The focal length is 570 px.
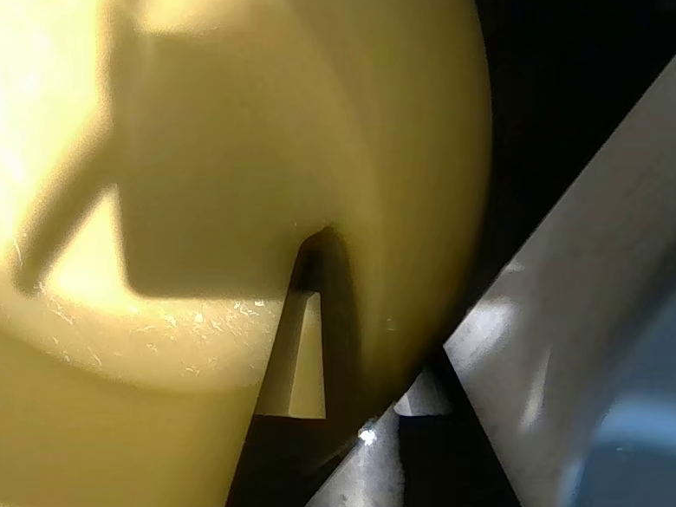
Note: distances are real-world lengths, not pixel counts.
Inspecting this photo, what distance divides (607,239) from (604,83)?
36 mm

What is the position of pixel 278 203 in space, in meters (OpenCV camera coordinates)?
(-0.013, -0.011, 0.120)

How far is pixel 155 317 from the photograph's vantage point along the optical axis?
13.1 cm

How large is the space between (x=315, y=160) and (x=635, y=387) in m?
0.106

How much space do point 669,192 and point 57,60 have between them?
0.437ft

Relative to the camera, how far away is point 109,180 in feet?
0.385

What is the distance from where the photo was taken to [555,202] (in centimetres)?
13.0

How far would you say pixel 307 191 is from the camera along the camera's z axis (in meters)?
0.118

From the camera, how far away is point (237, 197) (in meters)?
0.120

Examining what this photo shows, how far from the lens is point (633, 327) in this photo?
0.480 ft

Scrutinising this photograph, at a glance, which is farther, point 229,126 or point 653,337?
point 653,337

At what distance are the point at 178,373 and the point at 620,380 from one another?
0.114 m

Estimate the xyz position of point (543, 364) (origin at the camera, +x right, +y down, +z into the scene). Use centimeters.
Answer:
(5.3, 2.9, 15.0)

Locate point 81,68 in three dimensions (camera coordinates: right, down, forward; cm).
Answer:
(-5.1, -3.7, 10.9)

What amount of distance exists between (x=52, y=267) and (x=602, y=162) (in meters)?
0.125

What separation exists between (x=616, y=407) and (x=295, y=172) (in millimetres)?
110

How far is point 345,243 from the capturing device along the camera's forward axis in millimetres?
117

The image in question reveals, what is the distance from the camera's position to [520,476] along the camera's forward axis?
168 millimetres

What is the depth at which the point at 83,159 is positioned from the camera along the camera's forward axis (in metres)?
0.116
